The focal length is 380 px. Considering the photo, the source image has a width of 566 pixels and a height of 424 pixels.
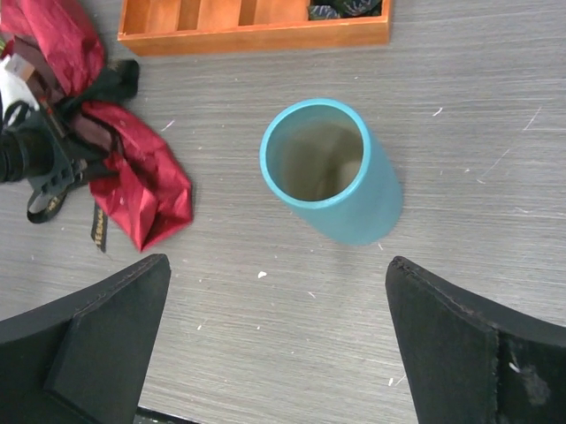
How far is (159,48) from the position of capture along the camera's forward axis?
0.51 metres

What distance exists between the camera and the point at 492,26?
1.360 ft

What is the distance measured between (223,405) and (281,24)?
1.489 ft

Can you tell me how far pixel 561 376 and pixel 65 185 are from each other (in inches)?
19.08

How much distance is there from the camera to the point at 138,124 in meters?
0.51

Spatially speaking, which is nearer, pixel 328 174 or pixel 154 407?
pixel 328 174

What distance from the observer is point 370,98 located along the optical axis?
1.459 feet

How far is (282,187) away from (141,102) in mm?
371

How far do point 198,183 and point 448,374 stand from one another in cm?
43.8

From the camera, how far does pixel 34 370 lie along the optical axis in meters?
0.07

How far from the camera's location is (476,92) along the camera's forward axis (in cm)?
41.2

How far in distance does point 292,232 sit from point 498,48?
0.990 feet

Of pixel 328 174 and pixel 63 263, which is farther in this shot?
pixel 63 263

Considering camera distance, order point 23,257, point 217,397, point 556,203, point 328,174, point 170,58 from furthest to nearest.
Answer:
point 23,257 > point 170,58 > point 217,397 > point 556,203 > point 328,174

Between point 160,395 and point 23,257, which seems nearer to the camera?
point 160,395

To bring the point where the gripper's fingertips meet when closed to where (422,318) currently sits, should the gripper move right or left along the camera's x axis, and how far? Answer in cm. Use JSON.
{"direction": "right", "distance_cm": 4.4}

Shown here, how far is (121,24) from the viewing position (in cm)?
50.3

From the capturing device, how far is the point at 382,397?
0.41 metres

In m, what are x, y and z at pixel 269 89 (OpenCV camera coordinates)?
(-0.017, -0.154, 0.483)

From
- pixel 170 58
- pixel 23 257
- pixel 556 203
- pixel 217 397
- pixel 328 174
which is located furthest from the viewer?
pixel 23 257

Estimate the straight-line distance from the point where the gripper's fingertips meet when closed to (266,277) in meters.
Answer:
0.32

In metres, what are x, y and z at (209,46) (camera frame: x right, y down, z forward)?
(-0.095, -0.214, 0.495)

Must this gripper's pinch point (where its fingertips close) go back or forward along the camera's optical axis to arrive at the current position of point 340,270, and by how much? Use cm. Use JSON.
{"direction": "forward", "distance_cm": 28.4}

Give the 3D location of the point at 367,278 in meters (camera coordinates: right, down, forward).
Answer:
(0.094, 0.074, 0.424)

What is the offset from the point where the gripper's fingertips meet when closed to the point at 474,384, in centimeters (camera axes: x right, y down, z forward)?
(4.5, 1.7, -6.8)

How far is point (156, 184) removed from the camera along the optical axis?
49.4 cm

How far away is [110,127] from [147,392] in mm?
350
